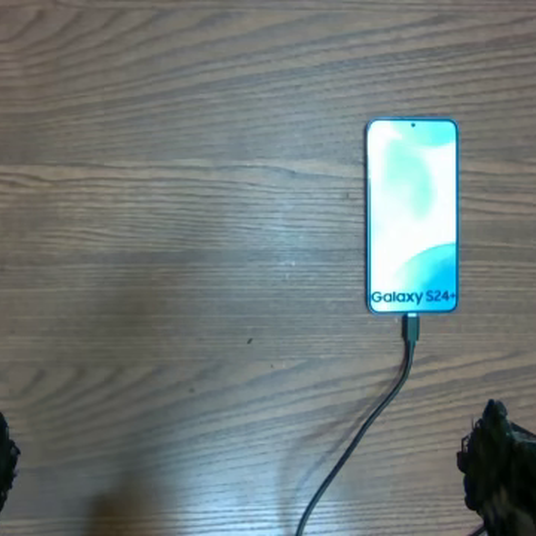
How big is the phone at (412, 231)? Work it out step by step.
Physical span ≈ 15.7 cm
Endpoints: (411, 118), (413, 311)
Span in pixels = √((413 − 411)² + (311 − 118)²) = 193 px
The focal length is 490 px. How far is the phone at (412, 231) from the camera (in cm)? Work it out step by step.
Distance = focal length × physical span / span in pixels = 490 × 15.7 / 193 = 39.9 cm
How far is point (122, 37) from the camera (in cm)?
38.1
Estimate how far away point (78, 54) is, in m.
0.38
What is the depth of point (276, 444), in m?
0.40
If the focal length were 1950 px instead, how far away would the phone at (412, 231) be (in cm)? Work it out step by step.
Distance = focal length × physical span / span in pixels = 1950 × 15.7 / 193 = 158.6 cm
